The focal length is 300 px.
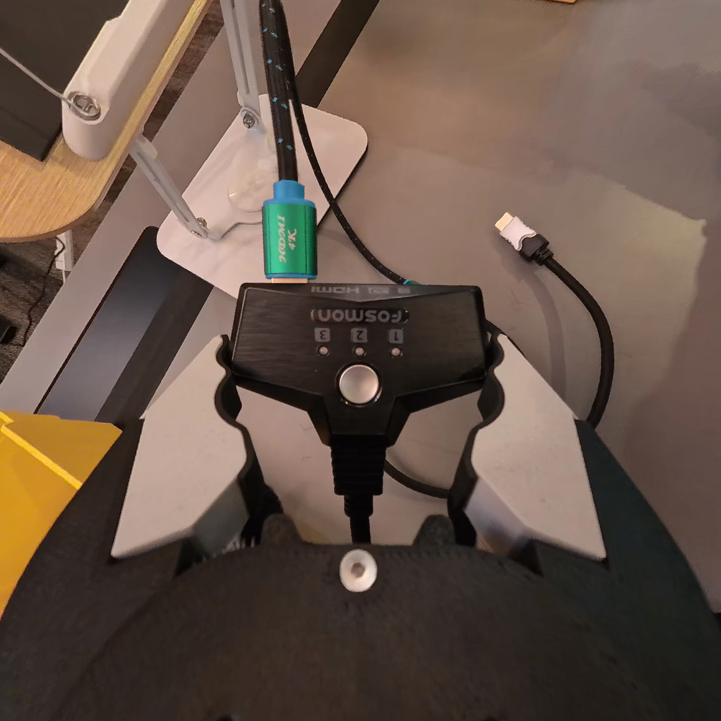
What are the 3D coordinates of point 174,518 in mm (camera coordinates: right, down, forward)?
(-37, 32, 60)

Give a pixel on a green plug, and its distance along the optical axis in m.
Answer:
[289, 242], 0.106 m

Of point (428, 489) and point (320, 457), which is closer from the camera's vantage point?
point (428, 489)

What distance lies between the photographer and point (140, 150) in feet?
0.650

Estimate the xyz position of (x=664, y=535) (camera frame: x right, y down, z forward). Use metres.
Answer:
(0.058, 0.033, 0.058)

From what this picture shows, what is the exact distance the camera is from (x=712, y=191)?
0.841 ft

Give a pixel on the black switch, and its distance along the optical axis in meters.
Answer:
(361,343), 0.109 meters

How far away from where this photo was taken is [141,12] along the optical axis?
0.145m

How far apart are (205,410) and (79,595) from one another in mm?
44

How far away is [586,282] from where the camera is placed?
0.852 ft

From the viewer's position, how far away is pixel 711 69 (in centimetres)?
27.6

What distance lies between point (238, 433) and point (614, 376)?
28.7cm

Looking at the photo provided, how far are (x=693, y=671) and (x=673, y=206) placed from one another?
35.7 cm

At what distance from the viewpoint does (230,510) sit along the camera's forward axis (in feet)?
0.216

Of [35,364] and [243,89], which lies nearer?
[243,89]

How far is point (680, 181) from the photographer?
0.262 metres

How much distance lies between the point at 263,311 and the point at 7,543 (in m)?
0.366

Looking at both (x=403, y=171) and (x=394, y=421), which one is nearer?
(x=394, y=421)

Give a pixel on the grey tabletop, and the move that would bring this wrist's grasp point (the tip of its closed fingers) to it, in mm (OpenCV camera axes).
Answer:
(546, 117), offset (181, -221, 143)

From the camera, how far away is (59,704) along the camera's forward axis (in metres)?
0.040
